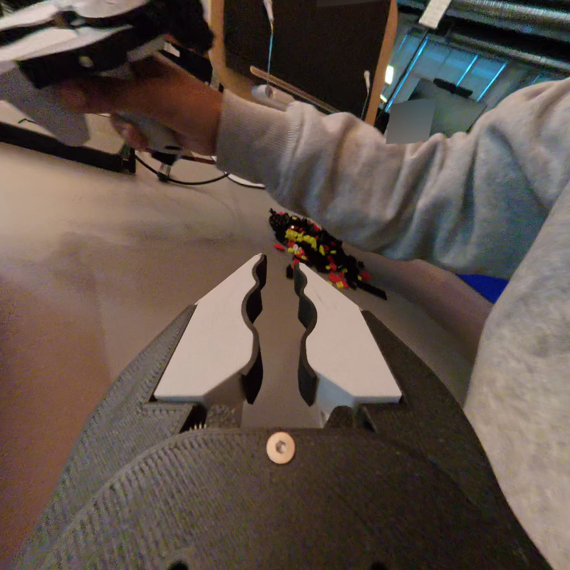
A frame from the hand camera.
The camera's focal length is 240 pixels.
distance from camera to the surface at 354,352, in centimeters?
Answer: Roughly 7.6cm.
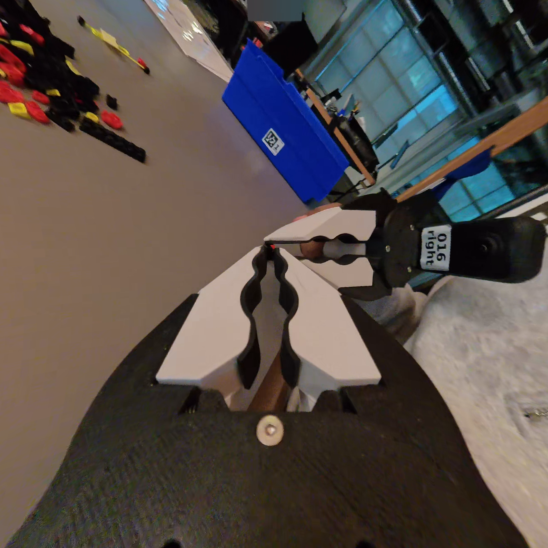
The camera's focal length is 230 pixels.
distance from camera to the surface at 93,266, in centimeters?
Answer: Roughly 14.5cm.
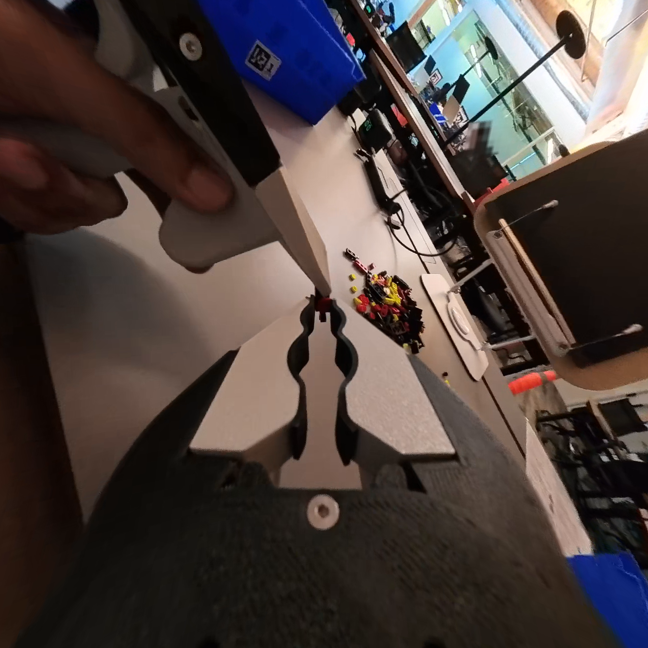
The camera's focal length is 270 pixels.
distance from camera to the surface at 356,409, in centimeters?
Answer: Roughly 7.4cm.
